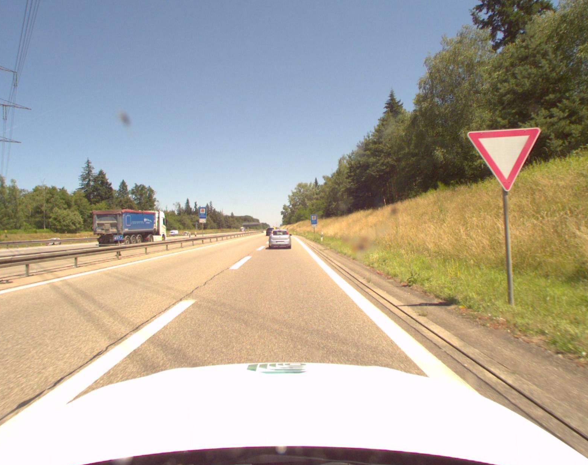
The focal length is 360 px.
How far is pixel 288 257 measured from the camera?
60.9ft

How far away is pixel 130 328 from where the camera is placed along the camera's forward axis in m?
5.69

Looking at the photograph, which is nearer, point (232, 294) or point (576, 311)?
point (576, 311)

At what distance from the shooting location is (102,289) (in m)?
9.40

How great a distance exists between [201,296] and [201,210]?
32300 millimetres

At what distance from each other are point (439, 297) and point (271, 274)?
572cm

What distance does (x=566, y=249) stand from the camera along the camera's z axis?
772 centimetres

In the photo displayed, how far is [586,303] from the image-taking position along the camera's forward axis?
19.5ft

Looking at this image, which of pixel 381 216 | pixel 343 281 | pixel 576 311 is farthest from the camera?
pixel 381 216

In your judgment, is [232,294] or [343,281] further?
[343,281]

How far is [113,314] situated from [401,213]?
21.8m

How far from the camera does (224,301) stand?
773 centimetres

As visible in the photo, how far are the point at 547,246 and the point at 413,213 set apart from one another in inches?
576

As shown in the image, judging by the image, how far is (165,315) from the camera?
21.2 ft

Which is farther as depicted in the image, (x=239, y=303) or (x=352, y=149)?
(x=352, y=149)

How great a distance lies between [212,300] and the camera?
777cm

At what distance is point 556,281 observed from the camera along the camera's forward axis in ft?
23.9

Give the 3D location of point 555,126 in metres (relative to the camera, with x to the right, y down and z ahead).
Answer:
(12.86, -5.18, 18.76)

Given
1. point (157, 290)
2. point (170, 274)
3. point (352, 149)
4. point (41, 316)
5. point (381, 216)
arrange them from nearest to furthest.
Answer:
point (41, 316)
point (157, 290)
point (170, 274)
point (381, 216)
point (352, 149)

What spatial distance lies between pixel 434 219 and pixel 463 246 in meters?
4.93

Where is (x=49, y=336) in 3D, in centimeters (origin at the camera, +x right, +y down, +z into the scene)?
(-367, 154, 525)

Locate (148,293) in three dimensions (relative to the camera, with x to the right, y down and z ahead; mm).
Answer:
(-3638, 1480, 8818)

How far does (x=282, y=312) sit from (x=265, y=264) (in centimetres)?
874
